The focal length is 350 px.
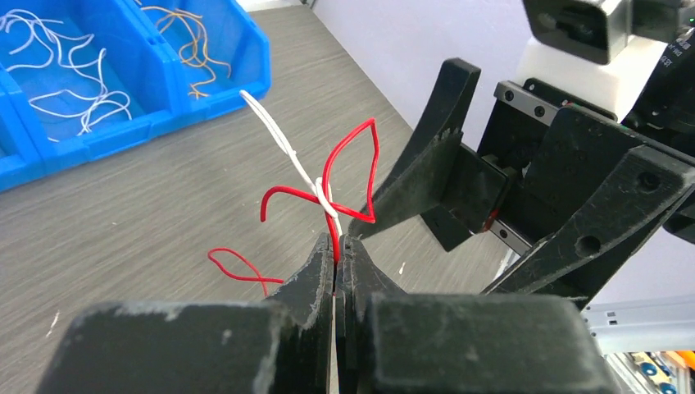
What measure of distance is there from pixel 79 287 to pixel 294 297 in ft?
1.270

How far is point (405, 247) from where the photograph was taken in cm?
61.2

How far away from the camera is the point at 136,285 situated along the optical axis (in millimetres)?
384

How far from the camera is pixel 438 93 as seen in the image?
21.0 cm

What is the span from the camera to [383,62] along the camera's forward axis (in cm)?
80.1

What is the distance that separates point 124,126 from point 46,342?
0.754ft

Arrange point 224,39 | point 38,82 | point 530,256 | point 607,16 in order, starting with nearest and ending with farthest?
point 607,16 < point 530,256 < point 38,82 < point 224,39

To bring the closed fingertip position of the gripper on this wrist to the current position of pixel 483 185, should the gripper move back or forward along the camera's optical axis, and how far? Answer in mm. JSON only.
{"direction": "forward", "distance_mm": 71}

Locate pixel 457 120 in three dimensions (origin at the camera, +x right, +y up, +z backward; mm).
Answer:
(66, 46, -211)

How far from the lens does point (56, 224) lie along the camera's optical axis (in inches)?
14.65

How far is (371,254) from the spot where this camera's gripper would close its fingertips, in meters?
0.427

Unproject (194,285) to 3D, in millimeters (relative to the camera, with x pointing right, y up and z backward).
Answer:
(-179, -103, -414)

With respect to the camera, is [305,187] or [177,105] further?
[305,187]

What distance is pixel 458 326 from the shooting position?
0.107ft

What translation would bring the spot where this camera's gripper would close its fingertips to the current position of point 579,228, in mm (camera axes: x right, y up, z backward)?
(104, 5, -2)

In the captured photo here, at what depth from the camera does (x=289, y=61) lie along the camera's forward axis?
2.232 feet

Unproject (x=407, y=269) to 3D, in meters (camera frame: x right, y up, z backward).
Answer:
(0.101, -0.120, -0.592)

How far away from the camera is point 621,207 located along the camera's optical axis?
0.142m

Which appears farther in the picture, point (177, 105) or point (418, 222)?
point (418, 222)

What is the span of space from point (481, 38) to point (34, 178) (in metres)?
0.708

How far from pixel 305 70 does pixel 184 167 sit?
1.086ft

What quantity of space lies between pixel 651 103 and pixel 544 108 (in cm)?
5.9

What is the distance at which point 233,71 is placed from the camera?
22.10 inches

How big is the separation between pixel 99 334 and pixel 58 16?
2.026 feet

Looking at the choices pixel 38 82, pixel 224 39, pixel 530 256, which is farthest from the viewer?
pixel 224 39

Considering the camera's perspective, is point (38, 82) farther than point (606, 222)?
Yes

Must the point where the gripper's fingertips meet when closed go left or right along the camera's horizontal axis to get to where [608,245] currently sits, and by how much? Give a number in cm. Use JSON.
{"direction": "right", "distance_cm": 11.1}
